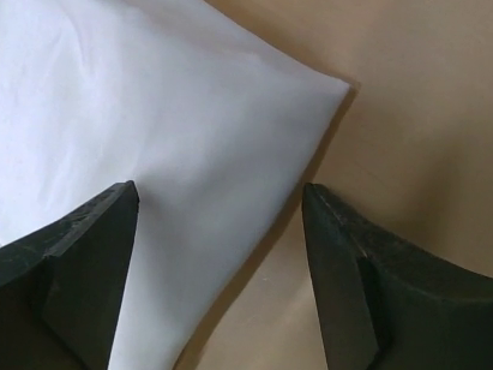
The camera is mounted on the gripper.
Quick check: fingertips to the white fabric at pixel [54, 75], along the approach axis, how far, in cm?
4.5 centimetres in the pointing direction.
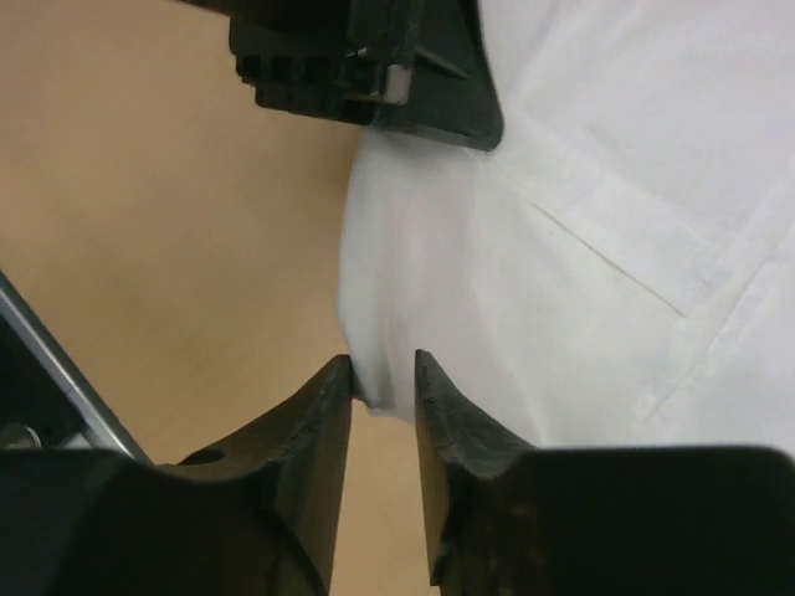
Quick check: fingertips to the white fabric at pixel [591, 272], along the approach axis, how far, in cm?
6.8 centimetres in the pointing direction.
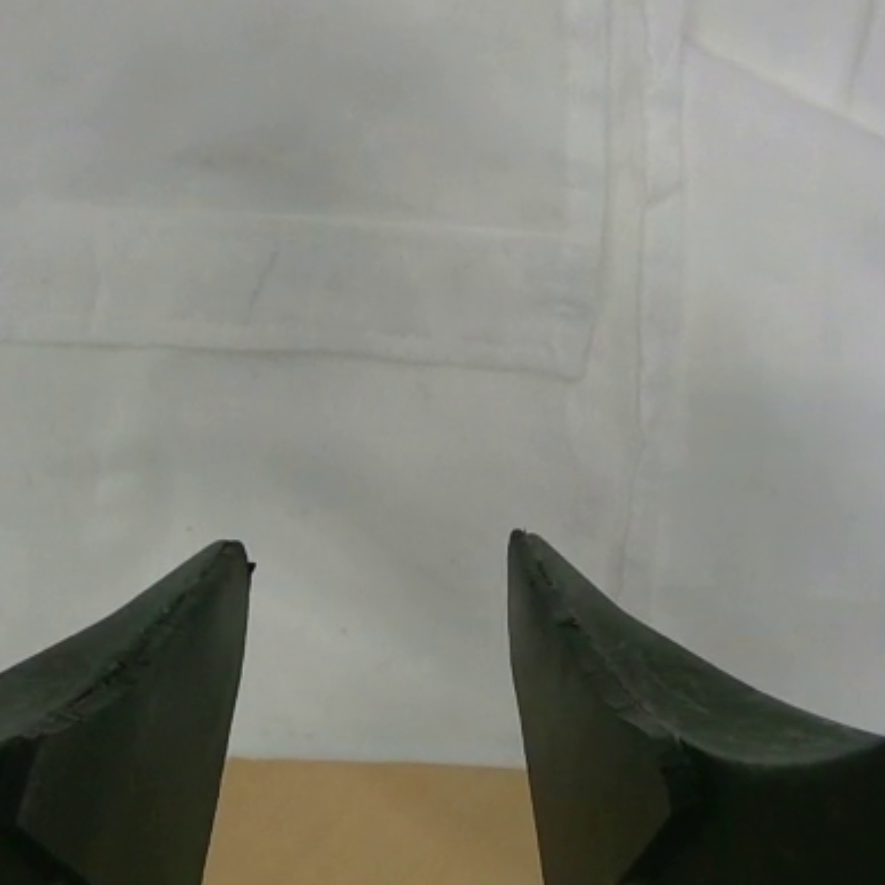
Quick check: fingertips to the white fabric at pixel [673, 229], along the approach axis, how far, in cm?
8.1 centimetres in the pointing direction.
